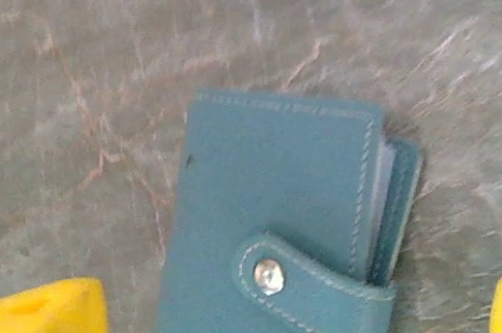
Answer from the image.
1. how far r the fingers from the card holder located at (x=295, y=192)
Roughly 2.5 inches
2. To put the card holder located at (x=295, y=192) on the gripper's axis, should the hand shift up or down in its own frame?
Down
